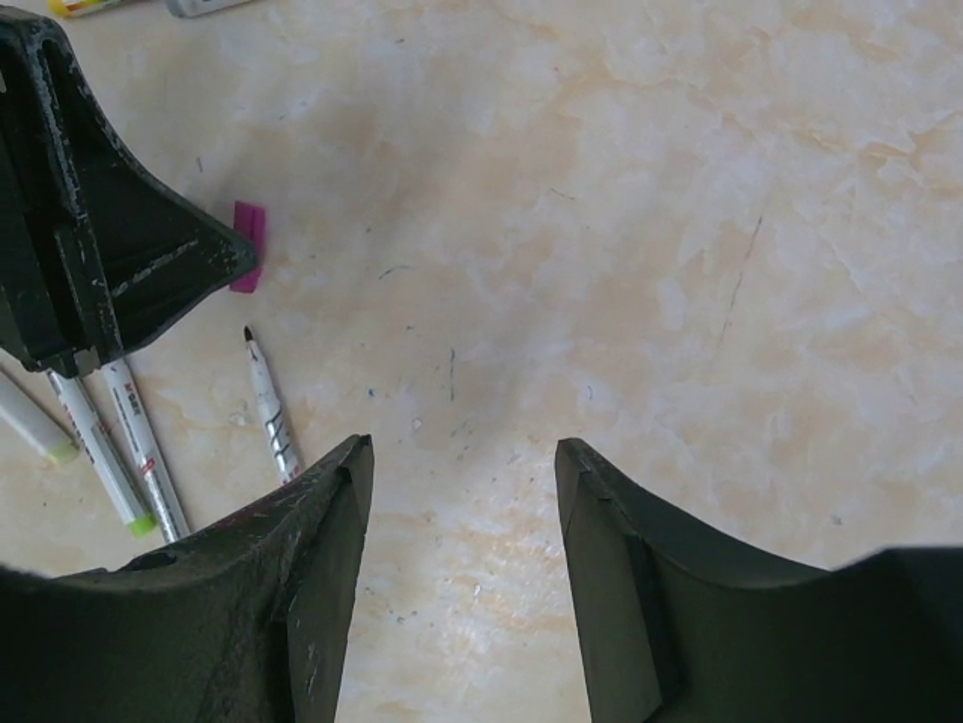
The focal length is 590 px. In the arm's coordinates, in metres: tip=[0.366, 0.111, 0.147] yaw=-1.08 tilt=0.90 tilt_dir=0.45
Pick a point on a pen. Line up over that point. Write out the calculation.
Pen: at (71, 392)
Going straight down, the gripper lands at: (456, 417)
Error right in the picture ≈ -0.174 m
Error up in the picture ≈ 0.011 m
Picture right, in the arm's axes = (cos(yaw), sin(yaw)) = (cos(-1.08), sin(-1.08)) = (0.471, -0.882)
Picture up, in the arm's axes = (-sin(yaw), cos(yaw)) = (0.882, 0.471)
Move = error right × picture right + error up × picture up = -0.174 × (0.471, -0.882) + 0.011 × (0.882, 0.471) = (-0.072, 0.159) m
New position = tip + move = (0.366, 0.111) + (-0.072, 0.159) = (0.294, 0.270) m
Length of the move = √((-0.072)² + 0.159²) = 0.175 m
Already lined up (within 0.02 m)? 0.175 ≥ 0.02, so no
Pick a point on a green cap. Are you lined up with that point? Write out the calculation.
Green cap: at (142, 526)
Going straight down, the gripper lands at: (456, 417)
Error right in the picture ≈ -0.144 m
Error up in the picture ≈ -0.050 m
Picture right, in the arm's axes = (cos(yaw), sin(yaw)) = (cos(-1.08), sin(-1.08)) = (0.471, -0.882)
Picture up, in the arm's axes = (-sin(yaw), cos(yaw)) = (0.882, 0.471)
Move = error right × picture right + error up × picture up = -0.144 × (0.471, -0.882) + (-0.050) × (0.882, 0.471) = (-0.112, 0.103) m
New position = tip + move = (0.366, 0.111) + (-0.112, 0.103) = (0.254, 0.214) m
Length of the move = √((-0.112)² + 0.103²) = 0.152 m
Lined up (within 0.02 m)? 0.152 ≥ 0.02, so no
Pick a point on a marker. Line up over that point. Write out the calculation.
Marker: at (268, 405)
Going straight down, the gripper lands at: (456, 417)
Error right in the picture ≈ -0.087 m
Error up in the picture ≈ 0.005 m
Picture right, in the arm's axes = (cos(yaw), sin(yaw)) = (cos(-1.08), sin(-1.08)) = (0.471, -0.882)
Picture up, in the arm's axes = (-sin(yaw), cos(yaw)) = (0.882, 0.471)
Move = error right × picture right + error up × picture up = -0.087 × (0.471, -0.882) + 0.005 × (0.882, 0.471) = (-0.037, 0.079) m
New position = tip + move = (0.366, 0.111) + (-0.037, 0.079) = (0.329, 0.190) m
Length of the move = √((-0.037)² + 0.079²) = 0.087 m
Already lined up (within 0.02 m)? 0.087 ≥ 0.02, so no
